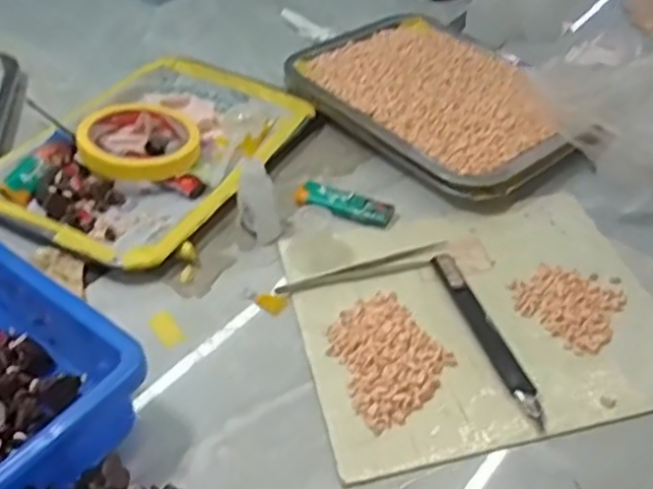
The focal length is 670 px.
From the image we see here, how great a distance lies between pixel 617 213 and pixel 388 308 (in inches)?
8.26

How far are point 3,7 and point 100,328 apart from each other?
0.56 meters

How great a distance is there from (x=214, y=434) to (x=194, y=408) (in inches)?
0.85

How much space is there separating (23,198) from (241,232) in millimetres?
176

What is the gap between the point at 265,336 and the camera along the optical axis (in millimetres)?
444

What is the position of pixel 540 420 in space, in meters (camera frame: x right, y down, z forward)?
(0.126, 0.104, 0.391)

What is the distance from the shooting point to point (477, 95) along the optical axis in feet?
1.97

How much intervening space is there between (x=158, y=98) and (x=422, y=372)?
372mm

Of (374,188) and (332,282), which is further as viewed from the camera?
(374,188)

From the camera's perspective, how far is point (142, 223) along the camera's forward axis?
0.52 m

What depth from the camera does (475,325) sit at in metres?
0.44

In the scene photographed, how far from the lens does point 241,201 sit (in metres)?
0.49

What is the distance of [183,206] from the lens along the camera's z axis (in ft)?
1.73

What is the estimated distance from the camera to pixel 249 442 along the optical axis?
38.9cm

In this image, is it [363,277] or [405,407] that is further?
[363,277]

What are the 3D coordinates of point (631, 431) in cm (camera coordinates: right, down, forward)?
(17.8, 10.9, 38.6)

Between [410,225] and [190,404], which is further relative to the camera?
[410,225]

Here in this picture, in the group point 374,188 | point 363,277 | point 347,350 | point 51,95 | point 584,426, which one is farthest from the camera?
point 51,95

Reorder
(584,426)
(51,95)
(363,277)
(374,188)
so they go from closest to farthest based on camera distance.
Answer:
(584,426) < (363,277) < (374,188) < (51,95)

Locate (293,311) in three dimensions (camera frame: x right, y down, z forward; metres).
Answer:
(-0.023, 0.045, 0.456)

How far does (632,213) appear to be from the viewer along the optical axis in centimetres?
51.6

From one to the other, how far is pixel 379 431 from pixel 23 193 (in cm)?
34.0

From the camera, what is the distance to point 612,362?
1.379 feet
